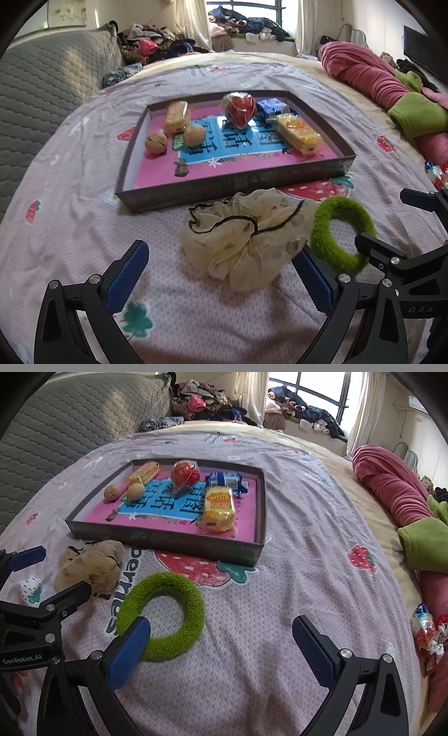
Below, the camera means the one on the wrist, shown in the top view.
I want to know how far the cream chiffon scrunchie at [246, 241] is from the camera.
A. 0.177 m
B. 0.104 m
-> B
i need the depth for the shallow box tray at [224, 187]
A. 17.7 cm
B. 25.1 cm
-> A
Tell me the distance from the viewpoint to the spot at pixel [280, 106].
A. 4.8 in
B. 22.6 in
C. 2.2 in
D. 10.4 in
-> D
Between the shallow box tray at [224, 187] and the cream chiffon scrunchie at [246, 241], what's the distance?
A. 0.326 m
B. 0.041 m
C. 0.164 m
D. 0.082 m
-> D
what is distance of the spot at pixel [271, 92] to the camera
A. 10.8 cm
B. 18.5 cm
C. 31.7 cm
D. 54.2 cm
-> C
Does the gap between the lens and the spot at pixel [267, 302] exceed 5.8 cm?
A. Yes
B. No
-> A
